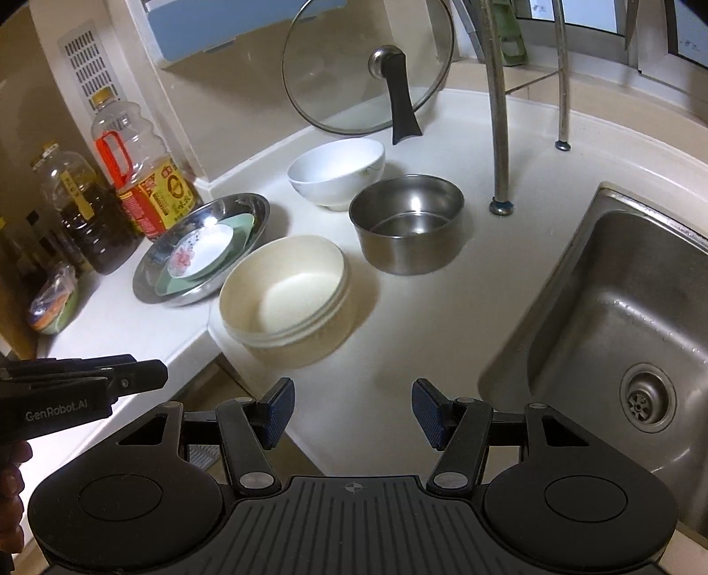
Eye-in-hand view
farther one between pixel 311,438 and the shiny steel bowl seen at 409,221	the shiny steel bowl seen at 409,221
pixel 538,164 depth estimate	393 mm
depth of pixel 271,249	309 mm
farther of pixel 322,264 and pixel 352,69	pixel 352,69
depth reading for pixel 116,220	491 mm
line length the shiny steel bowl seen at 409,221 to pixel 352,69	397 mm
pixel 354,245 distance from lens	358 mm
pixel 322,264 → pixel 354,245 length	60 mm
